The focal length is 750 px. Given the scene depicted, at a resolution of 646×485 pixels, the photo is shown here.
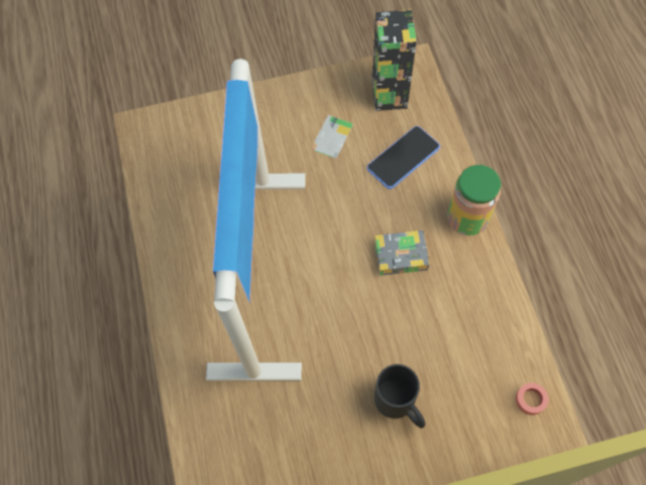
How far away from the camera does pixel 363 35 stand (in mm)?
2500

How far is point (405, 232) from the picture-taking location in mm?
1341

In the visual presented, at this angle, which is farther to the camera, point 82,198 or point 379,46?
point 82,198

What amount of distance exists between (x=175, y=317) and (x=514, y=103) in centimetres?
148.5

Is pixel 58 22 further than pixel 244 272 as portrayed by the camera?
Yes

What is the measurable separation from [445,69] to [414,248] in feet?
4.168

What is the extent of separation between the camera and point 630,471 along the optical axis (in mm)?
1903

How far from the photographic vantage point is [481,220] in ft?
4.295

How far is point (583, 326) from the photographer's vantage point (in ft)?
6.771

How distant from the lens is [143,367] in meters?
2.047

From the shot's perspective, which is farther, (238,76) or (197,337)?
(197,337)

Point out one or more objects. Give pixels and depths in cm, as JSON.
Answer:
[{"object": "jar", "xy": [473, 199], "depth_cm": 124.5}, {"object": "mug", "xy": [399, 392], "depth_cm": 124.7}, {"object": "phone", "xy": [403, 157], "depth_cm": 143.0}, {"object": "card", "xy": [332, 136], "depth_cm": 146.1}]

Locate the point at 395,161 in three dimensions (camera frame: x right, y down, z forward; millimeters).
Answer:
(138, -155, 1427)

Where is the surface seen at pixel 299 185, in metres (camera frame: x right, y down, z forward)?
(-0.045, -0.107, 1.406)

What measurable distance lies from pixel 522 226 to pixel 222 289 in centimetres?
144.5

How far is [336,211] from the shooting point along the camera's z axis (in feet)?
4.574

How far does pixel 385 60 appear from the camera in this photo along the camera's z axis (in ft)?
4.395

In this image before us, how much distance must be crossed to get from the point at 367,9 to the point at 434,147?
49.90 inches
